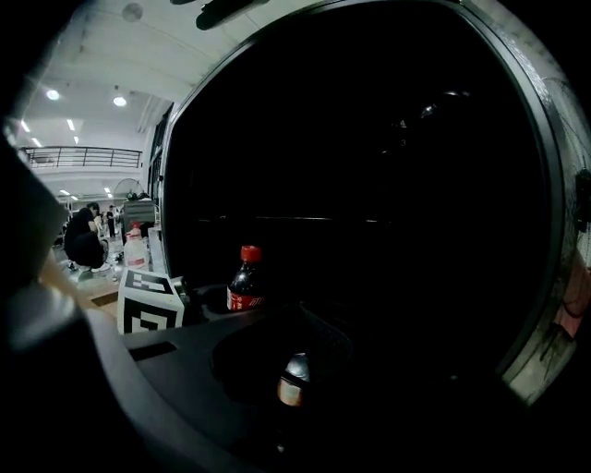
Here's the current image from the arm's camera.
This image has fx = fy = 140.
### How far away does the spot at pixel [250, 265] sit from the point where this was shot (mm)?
Around 177 millimeters.

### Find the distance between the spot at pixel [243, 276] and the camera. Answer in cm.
Around 17.1 centimeters.

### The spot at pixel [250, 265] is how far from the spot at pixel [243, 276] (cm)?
Around 1.7 centimeters.

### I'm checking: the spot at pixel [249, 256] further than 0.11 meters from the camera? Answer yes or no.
Yes.

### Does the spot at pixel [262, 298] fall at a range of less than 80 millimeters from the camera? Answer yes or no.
No.

